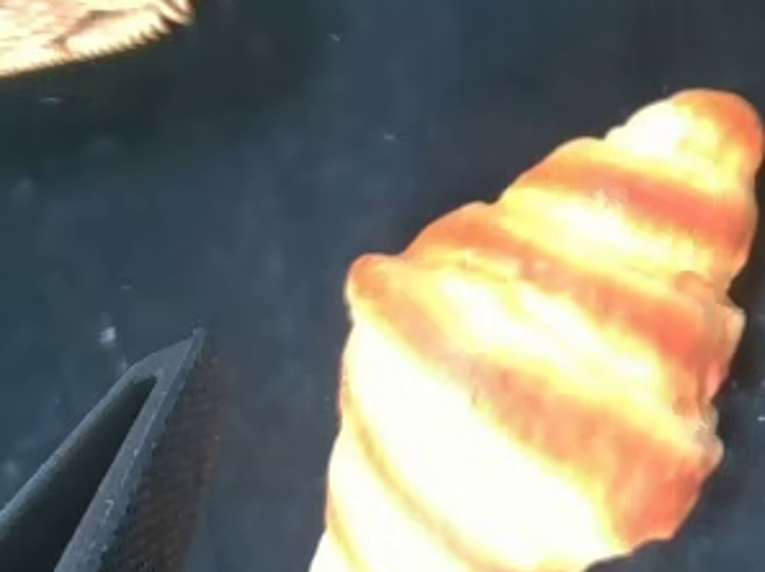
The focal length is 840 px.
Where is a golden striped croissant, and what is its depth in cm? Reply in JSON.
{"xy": [544, 341], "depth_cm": 15.1}
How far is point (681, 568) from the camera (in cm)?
20.0
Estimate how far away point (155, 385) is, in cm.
11.2
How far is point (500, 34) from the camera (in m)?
0.18
